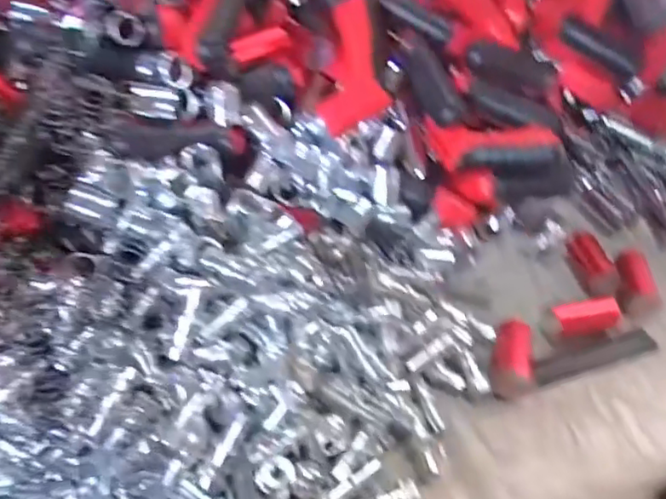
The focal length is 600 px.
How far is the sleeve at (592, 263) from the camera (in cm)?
59.6
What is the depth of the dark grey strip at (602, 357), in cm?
52.0
